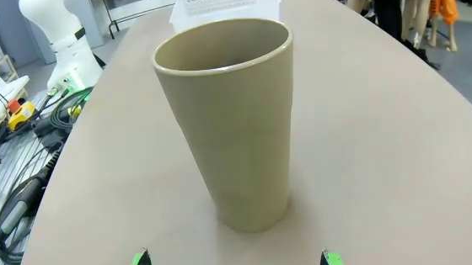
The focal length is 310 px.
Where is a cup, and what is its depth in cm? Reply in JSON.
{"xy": [233, 121], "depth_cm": 16.7}
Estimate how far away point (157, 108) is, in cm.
43.8
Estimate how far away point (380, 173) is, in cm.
28.3
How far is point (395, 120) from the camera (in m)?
0.334
